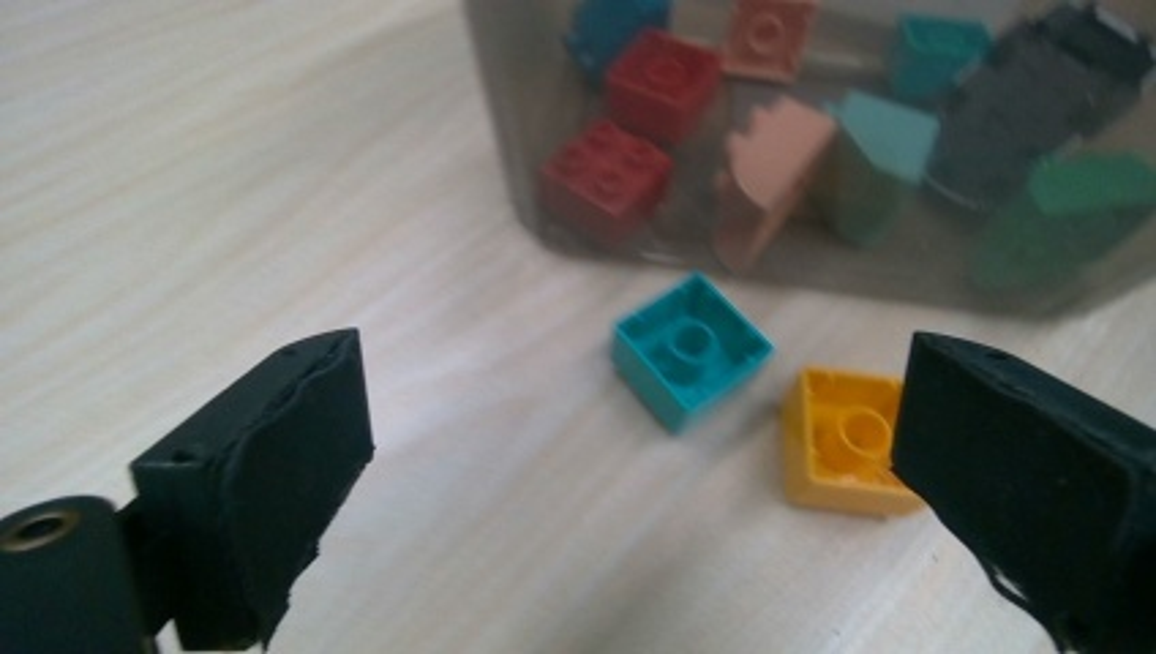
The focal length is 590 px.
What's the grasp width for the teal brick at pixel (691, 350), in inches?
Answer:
1.5
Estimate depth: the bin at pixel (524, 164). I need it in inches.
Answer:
6.7
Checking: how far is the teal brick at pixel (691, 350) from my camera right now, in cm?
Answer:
16.9
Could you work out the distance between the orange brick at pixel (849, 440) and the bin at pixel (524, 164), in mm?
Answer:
116
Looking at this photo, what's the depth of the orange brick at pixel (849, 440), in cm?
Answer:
15.5
